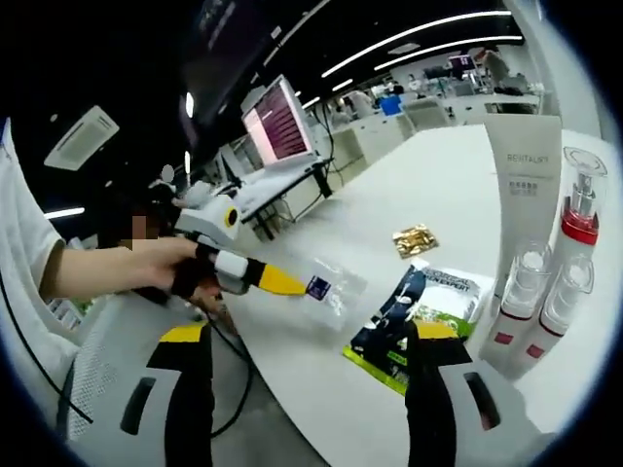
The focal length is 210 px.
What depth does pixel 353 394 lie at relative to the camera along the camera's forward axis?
0.154 metres

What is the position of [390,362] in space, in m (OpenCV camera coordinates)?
(0.083, 0.128, 0.165)

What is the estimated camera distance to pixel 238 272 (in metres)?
0.201

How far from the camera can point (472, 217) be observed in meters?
0.264

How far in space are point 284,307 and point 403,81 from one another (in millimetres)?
5821

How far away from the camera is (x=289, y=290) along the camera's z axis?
0.648 feet

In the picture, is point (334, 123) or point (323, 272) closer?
point (323, 272)

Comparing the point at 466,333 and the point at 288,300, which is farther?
the point at 288,300

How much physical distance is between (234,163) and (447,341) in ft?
17.910

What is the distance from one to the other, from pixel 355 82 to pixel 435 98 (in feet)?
12.912

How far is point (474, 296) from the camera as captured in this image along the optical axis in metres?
0.167

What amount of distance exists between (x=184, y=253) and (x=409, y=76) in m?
5.813

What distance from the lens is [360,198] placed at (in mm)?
524

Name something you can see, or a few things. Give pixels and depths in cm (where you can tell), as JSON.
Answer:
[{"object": "black-and-green pouch", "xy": [419, 316], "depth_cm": 19.0}, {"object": "blue label", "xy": [316, 287], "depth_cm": 21.7}, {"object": "red-collared pump bottle", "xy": [580, 209]}, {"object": "monitor", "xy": [278, 121], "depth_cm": 52.2}, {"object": "gold sachet", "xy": [414, 240], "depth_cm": 29.9}, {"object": "white tube", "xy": [524, 185]}]

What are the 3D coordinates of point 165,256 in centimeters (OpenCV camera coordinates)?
(-17.3, 2.7, 20.8)

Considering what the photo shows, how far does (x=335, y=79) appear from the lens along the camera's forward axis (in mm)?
4112

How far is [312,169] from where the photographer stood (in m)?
0.491

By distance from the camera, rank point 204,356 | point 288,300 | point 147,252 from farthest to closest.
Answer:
point 288,300, point 147,252, point 204,356
